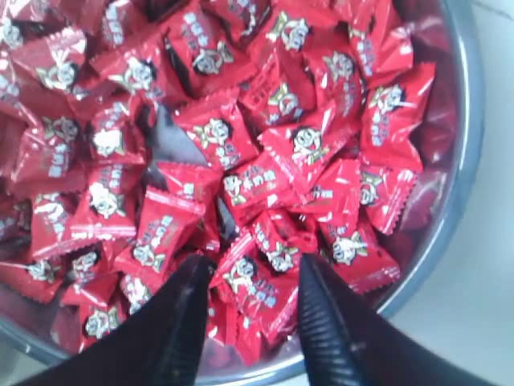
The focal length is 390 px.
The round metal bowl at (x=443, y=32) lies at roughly 0.14 m from the camera.
